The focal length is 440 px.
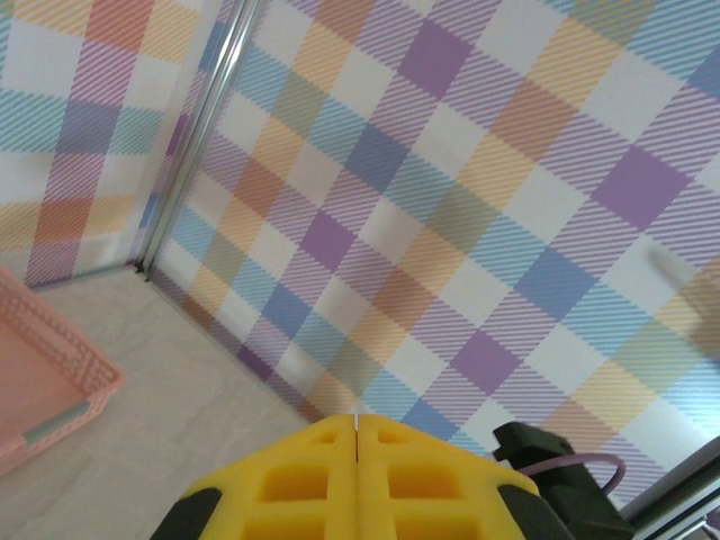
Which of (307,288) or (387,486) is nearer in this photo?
(387,486)

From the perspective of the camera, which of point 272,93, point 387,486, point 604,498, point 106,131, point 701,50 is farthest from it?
point 272,93

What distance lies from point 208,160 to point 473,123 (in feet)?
1.70

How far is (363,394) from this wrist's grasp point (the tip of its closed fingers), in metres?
0.79

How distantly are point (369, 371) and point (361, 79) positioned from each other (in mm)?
521

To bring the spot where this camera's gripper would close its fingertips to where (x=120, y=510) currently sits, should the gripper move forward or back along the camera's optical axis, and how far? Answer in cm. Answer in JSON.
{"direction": "forward", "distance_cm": 46.2}

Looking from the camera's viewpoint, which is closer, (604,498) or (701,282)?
(604,498)

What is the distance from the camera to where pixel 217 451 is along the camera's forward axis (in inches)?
27.23

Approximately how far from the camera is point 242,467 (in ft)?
0.23

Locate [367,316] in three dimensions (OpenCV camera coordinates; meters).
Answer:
(0.025, 0.084, 0.820)

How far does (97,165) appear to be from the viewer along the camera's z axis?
73.7cm

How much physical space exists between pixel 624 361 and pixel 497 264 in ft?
0.78

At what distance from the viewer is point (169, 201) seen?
912 mm

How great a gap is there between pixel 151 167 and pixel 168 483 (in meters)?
0.56

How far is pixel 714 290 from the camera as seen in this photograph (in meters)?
0.60

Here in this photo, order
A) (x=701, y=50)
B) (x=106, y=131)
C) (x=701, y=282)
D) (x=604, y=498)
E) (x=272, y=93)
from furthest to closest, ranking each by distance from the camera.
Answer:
(x=272, y=93) > (x=106, y=131) > (x=701, y=282) > (x=701, y=50) > (x=604, y=498)

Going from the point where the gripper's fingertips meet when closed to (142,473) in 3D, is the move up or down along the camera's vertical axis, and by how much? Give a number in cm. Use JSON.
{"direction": "down", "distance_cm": 24.4}

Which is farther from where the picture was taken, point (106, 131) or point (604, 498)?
point (106, 131)

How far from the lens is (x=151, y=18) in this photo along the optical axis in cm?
64.9

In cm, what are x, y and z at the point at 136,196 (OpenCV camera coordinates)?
(-42.3, -14.7, 85.7)

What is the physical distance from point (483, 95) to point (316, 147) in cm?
29.3

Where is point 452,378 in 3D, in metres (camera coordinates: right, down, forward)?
(0.175, 0.189, 0.778)

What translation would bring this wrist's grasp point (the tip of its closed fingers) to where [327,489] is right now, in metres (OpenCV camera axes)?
(-0.005, -0.003, -0.027)

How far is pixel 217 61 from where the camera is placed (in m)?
0.79

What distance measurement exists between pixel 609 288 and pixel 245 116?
0.69 m

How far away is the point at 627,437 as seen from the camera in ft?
2.25

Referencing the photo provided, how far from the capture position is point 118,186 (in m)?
0.81
